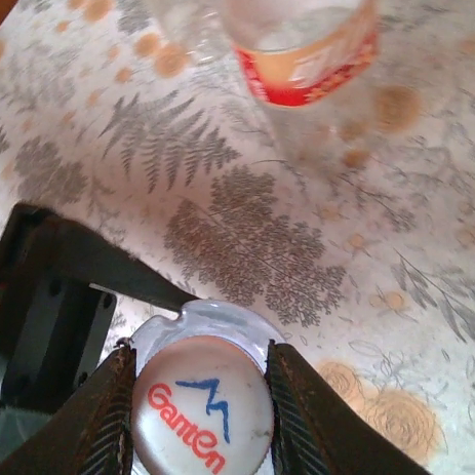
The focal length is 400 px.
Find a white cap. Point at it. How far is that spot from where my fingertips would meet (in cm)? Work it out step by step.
Where the fingertips would meet: pixel (199, 366), depth ≈ 9.6 cm
White cap: pixel (201, 413), depth ≈ 8.2 cm
Forward = object depth − fingertip depth = 8.2 − 9.6 = -1.4 cm
Right of the fingertips ≈ 0.0 cm
Down from the fingertips ≈ 0.5 cm
Total distance = √(forward² + right² + down²) = √((-1.4)² + 0.0² + 0.5²) = 1.5 cm
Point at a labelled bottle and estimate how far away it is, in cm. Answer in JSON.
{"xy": [303, 44], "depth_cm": 16.0}
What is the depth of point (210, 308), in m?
0.124
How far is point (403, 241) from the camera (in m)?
0.271
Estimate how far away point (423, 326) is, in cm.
25.4
